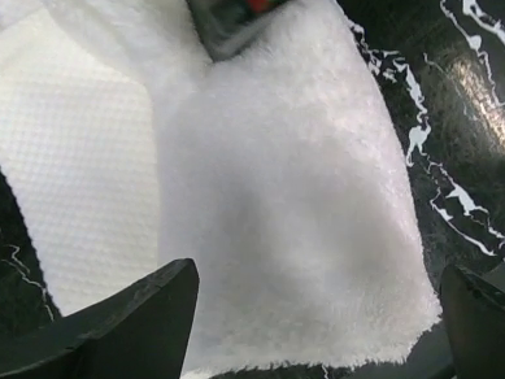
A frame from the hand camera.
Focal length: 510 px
What's the along-axis gap between the gripper tips and the towel at (x=255, y=165), in meters? Digits only. 0.040
Within 0.01 metres, is the end effector aimed at the towel at (x=255, y=165)? Nope.
